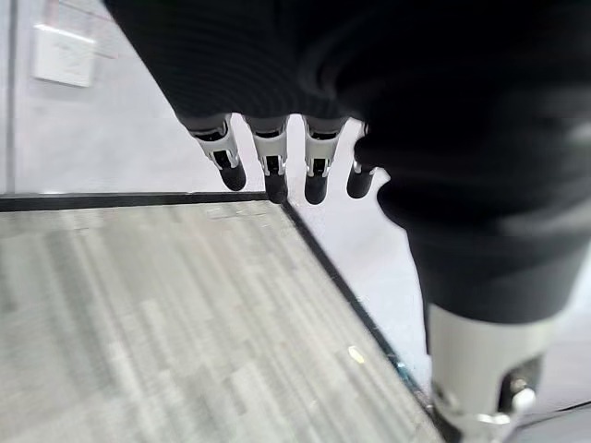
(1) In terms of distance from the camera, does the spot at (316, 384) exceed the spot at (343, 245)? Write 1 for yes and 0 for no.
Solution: 0
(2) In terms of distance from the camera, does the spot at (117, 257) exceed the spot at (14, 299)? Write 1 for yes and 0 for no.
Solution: 1
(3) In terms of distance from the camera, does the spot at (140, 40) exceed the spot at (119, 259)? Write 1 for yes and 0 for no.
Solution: 0
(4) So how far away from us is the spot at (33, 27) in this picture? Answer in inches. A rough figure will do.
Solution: 17 inches
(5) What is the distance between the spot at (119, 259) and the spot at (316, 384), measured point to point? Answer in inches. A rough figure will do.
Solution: 25 inches
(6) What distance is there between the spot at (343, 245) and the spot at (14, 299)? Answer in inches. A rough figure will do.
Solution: 38 inches
